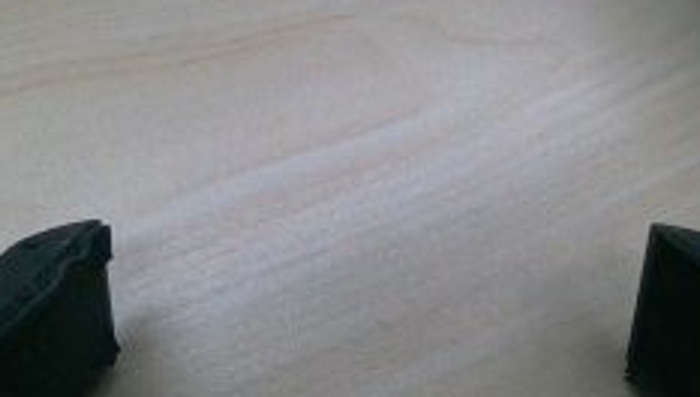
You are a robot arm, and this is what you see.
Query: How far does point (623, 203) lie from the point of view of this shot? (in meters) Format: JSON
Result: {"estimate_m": 0.121}
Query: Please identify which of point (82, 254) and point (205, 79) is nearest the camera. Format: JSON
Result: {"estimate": "point (82, 254)"}
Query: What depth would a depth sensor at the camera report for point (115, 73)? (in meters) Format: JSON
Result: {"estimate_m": 0.130}
